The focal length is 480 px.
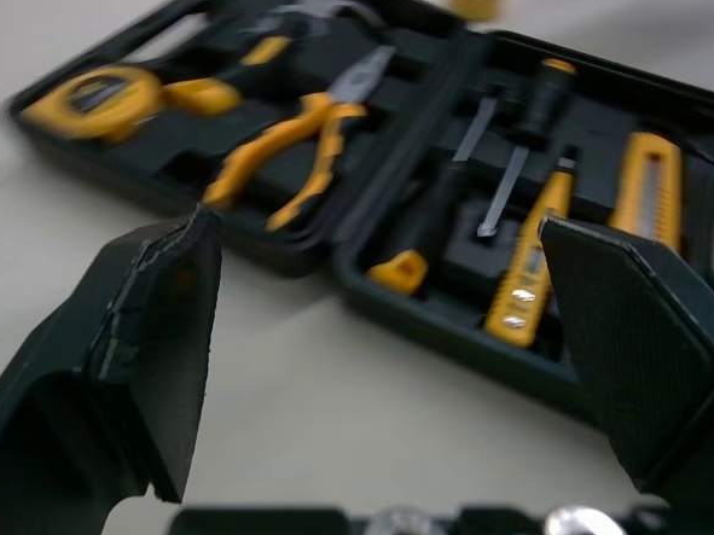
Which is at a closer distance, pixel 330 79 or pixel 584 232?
pixel 584 232

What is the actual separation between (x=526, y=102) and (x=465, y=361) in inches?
6.79

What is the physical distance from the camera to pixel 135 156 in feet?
0.755

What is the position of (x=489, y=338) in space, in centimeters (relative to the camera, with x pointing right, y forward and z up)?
(5.1, 18.0, -2.7)

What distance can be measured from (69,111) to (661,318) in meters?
0.273

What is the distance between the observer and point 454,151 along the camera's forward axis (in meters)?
0.255

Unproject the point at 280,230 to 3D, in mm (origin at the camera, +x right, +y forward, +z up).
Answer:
(-34, 213, 17)

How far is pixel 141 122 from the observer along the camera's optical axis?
0.243 metres

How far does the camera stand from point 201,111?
253mm

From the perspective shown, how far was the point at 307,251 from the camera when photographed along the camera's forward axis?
0.681ft

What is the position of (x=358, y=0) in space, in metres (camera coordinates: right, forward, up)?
(0.001, 0.319, 0.183)

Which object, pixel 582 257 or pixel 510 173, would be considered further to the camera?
pixel 510 173

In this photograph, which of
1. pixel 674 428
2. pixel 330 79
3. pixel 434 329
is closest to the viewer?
pixel 674 428

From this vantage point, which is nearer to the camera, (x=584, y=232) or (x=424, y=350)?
(x=584, y=232)

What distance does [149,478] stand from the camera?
6.5 centimetres

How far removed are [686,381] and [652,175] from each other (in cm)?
22.3

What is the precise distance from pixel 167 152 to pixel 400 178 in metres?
0.117

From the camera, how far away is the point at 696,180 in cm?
24.8

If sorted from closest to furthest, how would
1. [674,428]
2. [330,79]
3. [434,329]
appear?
[674,428], [434,329], [330,79]

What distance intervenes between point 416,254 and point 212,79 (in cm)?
15.7

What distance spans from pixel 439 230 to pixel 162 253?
6.66 inches

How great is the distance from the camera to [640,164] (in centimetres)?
24.7

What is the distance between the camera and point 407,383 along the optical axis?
0.186 meters
